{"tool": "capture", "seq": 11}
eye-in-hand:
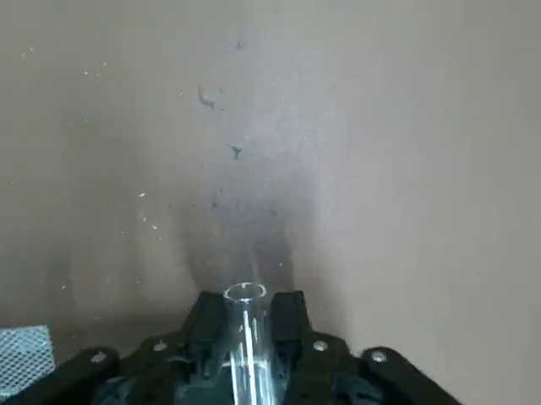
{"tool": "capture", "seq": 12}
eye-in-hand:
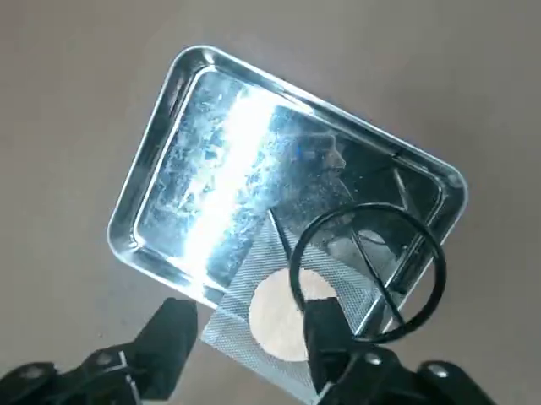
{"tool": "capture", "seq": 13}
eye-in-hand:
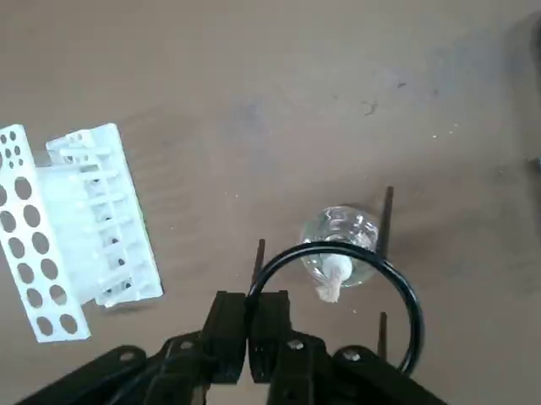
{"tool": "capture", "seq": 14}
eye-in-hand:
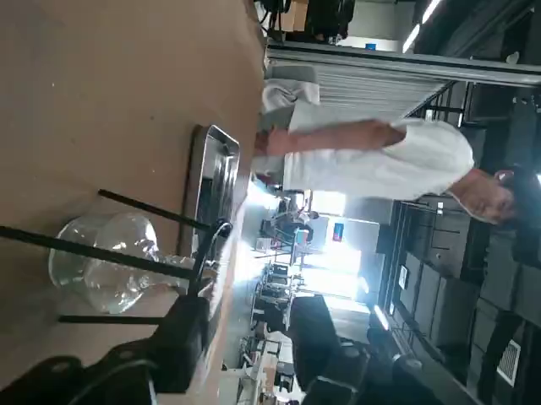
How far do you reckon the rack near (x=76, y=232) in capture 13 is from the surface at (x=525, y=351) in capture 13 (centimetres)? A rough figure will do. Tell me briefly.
About 49 cm, straight-line.
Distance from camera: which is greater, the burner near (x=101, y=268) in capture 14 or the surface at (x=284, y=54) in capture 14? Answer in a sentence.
The surface at (x=284, y=54) in capture 14 is deeper.
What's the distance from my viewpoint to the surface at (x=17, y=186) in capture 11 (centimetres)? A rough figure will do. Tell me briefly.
Somewhere near 18 cm.
